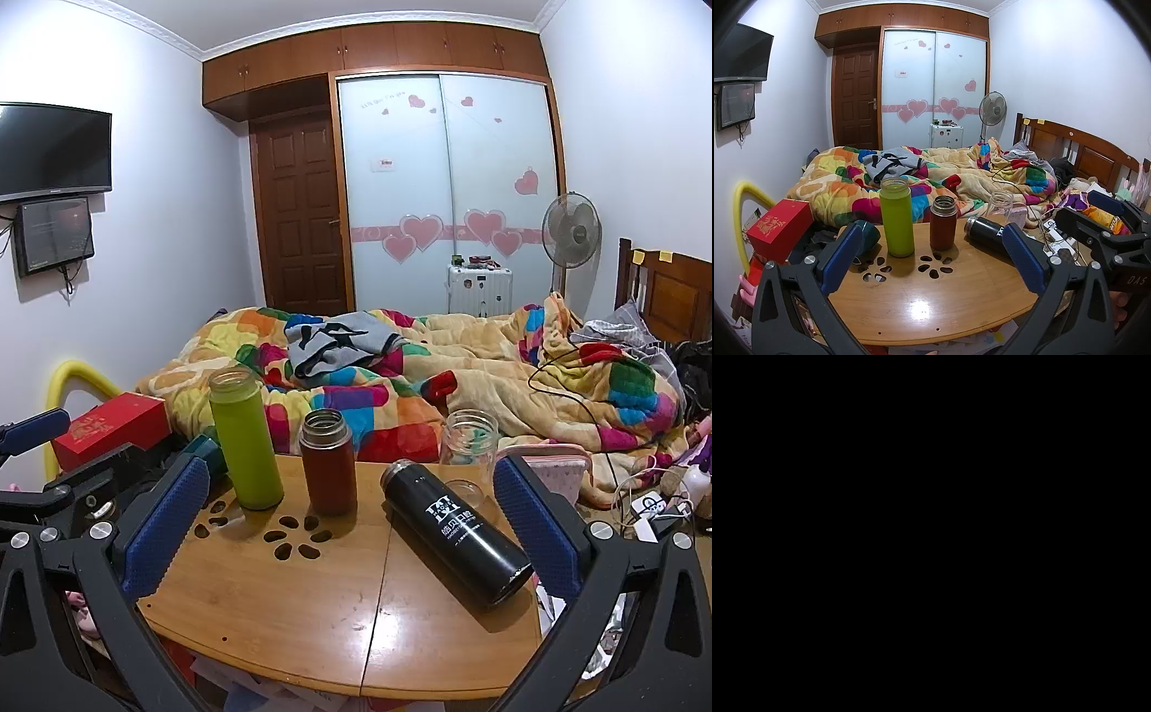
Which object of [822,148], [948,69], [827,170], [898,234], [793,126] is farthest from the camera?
[822,148]

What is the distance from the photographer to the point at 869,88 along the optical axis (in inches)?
93.39

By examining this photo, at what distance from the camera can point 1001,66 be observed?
69.06 inches

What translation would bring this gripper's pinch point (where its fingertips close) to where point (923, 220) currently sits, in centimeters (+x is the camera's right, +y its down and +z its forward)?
(-3.6, 14.0, 52.1)

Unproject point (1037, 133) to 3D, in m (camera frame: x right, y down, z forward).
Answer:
(1.015, -0.421, 1.373)

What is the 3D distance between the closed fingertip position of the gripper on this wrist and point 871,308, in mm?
253

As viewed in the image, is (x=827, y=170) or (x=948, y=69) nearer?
(x=827, y=170)

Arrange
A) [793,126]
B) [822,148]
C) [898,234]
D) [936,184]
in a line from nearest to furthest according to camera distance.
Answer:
[898,234] < [936,184] < [793,126] < [822,148]

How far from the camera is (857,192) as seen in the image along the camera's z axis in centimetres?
63.8

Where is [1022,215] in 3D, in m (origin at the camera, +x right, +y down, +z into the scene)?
(0.380, 0.167, 0.631)

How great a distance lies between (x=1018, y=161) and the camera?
2.923 ft

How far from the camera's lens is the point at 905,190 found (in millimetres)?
308

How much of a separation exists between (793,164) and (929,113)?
1.865 metres

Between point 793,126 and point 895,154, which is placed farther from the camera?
point 793,126

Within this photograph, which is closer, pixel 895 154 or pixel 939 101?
pixel 895 154

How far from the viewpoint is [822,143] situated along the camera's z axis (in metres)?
2.241

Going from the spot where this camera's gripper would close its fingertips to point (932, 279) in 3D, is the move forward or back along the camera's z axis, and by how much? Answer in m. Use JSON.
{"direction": "forward", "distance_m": 0.168}

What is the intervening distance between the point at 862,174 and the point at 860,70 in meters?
2.292

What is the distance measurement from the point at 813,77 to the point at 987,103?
7.915ft

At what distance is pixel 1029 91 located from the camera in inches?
55.02

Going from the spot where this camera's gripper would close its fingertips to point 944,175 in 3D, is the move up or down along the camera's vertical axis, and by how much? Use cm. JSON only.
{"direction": "up", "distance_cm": 3.9}

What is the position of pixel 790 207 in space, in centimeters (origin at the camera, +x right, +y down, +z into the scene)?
(-53.7, 12.0, 45.5)

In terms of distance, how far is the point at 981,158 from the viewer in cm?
113.6

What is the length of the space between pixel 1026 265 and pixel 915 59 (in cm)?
240.6

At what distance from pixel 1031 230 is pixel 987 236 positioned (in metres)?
0.494

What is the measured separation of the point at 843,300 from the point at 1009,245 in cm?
31.9

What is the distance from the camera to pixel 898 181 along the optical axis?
0.316 meters
